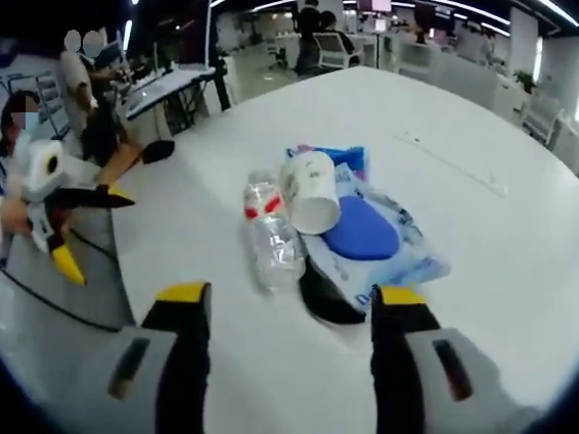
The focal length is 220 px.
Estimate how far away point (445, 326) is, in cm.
15.5
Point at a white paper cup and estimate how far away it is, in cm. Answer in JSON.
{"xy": [310, 191], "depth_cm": 21.3}
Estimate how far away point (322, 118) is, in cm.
50.4
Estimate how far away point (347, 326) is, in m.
0.183
